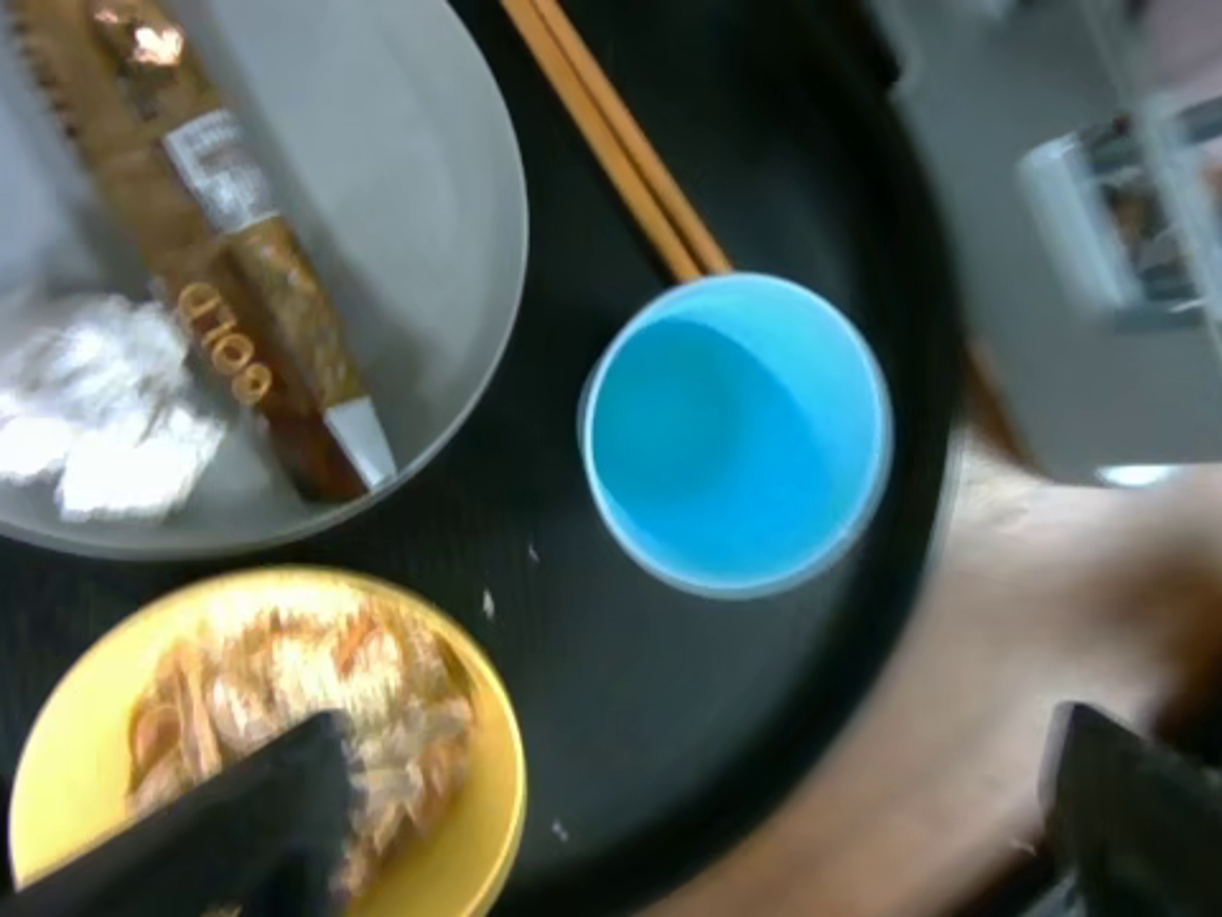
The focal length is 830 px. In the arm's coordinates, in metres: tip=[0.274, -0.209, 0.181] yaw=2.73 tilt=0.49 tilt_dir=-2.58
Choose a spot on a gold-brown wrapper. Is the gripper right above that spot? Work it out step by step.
Gold-brown wrapper: pixel (215, 230)
Where the gripper would land: (544, 531)
Offset right in the picture ≈ -0.089 m
Offset up in the picture ≈ 0.087 m
Picture right, in the arm's axes = (cos(yaw), sin(yaw)) = (cos(2.73), sin(2.73)) = (-0.916, 0.400)
Picture up, in the arm's axes = (-sin(yaw), cos(yaw)) = (-0.400, -0.916)
Move = offset right * picture right + offset up * picture up = -0.089 * (-0.916, 0.400) + 0.087 * (-0.400, -0.916) = (0.047, -0.115) m
New position = tip + move = (0.274, -0.209) + (0.047, -0.115) = (0.321, -0.324) m
Distance to move = sqrt(0.047^2 + (-0.115)^2) = 0.124 m
Lined up (within 0.02 m)? 0.124 >= 0.02, so no
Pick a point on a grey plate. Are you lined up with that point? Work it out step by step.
Grey plate: pixel (403, 230)
Where the gripper would land: (544, 531)
Offset right in the picture ≈ -0.043 m
Offset up in the picture ≈ 0.094 m
Picture right, in the arm's axes = (cos(yaw), sin(yaw)) = (cos(2.73), sin(2.73)) = (-0.916, 0.400)
Picture up, in the arm's axes = (-sin(yaw), cos(yaw)) = (-0.400, -0.916)
Move = offset right * picture right + offset up * picture up = -0.043 * (-0.916, 0.400) + 0.094 * (-0.400, -0.916) = (0.002, -0.103) m
New position = tip + move = (0.274, -0.209) + (0.002, -0.103) = (0.276, -0.312) m
Distance to move = sqrt(0.002^2 + (-0.103)^2) = 0.103 m
Lined up (within 0.02 m)? 0.103 >= 0.02, so no
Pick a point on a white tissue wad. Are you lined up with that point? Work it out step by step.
White tissue wad: pixel (70, 419)
Where the gripper would land: (544, 531)
Offset right in the picture ≈ -0.119 m
Offset up in the picture ≈ 0.036 m
Picture right, in the arm's axes = (cos(yaw), sin(yaw)) = (cos(2.73), sin(2.73)) = (-0.916, 0.400)
Picture up, in the arm's axes = (-sin(yaw), cos(yaw)) = (-0.400, -0.916)
Move = offset right * picture right + offset up * picture up = -0.119 * (-0.916, 0.400) + 0.036 * (-0.400, -0.916) = (0.095, -0.081) m
New position = tip + move = (0.274, -0.209) + (0.095, -0.081) = (0.369, -0.290) m
Distance to move = sqrt(0.095^2 + (-0.081)^2) = 0.125 m
Lined up (within 0.02 m)? 0.125 >= 0.02, so no
